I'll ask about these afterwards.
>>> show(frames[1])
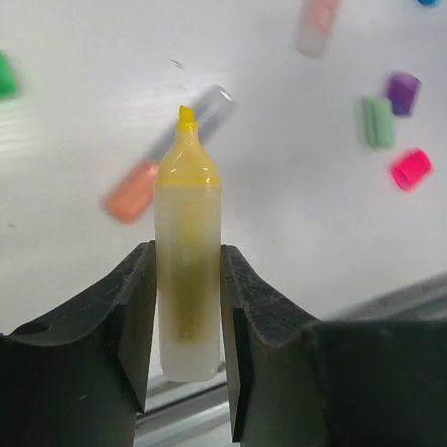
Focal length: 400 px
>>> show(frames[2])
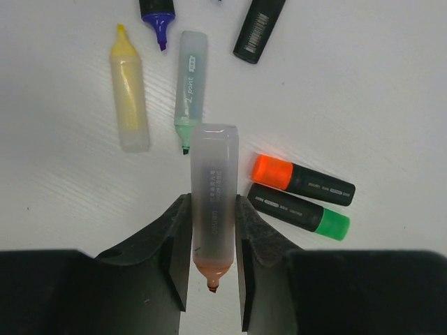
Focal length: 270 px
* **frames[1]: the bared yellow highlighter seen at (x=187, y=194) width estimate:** 23 mm
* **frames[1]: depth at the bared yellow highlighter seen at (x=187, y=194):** 129 mm
